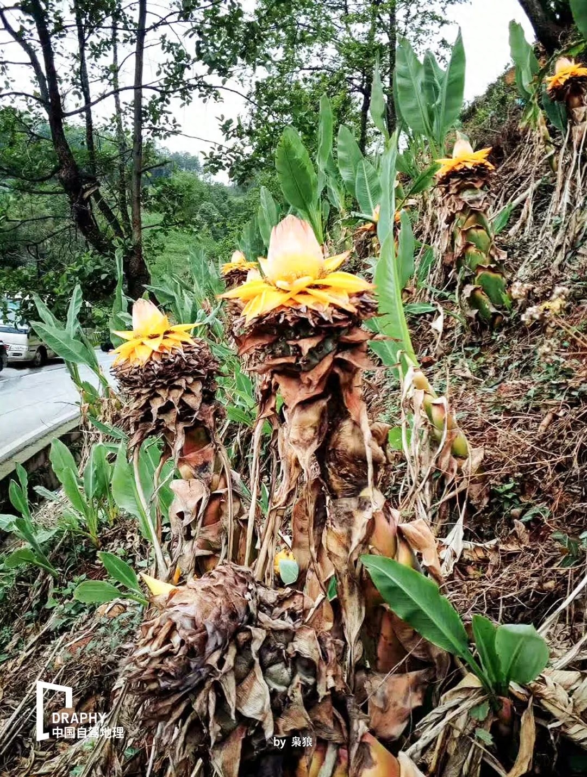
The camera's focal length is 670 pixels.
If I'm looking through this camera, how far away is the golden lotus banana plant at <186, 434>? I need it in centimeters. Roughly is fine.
127
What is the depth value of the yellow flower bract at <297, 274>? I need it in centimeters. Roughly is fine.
96
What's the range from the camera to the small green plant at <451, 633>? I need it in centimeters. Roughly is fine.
94
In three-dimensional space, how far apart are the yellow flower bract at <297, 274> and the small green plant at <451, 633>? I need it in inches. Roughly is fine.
22
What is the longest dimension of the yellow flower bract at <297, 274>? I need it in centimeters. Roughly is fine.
21
